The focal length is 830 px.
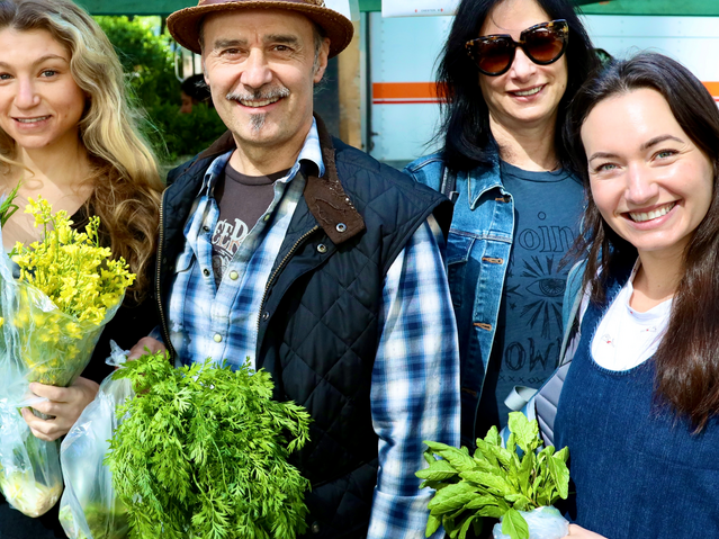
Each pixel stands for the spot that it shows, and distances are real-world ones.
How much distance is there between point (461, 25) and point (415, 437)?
1.24 m

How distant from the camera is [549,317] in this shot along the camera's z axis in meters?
2.38

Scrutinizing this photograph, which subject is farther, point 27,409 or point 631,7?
point 631,7

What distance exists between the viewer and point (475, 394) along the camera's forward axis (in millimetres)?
2377

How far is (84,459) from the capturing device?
180cm

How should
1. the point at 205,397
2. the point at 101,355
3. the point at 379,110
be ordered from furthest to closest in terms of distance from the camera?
the point at 379,110 → the point at 101,355 → the point at 205,397

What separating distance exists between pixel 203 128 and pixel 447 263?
411 cm

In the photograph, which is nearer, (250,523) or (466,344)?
(250,523)

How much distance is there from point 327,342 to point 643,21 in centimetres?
787

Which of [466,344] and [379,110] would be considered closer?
[466,344]

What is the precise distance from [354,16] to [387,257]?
1.95m

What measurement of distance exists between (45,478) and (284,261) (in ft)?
2.59

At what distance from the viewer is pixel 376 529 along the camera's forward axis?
1.94m

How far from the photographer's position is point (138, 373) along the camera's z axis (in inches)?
66.7

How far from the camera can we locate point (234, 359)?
6.48ft

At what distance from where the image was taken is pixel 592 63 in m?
2.52

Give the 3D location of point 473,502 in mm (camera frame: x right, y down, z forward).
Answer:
(221, 459, 1673)

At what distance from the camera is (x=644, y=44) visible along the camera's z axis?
8.92m

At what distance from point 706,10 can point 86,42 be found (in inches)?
179

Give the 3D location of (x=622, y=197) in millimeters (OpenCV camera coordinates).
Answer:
(508, -140, 1678)

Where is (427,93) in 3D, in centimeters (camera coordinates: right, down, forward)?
(61, -162, 777)

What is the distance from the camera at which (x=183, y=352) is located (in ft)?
6.86

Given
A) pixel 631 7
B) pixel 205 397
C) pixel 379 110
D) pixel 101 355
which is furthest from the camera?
pixel 379 110
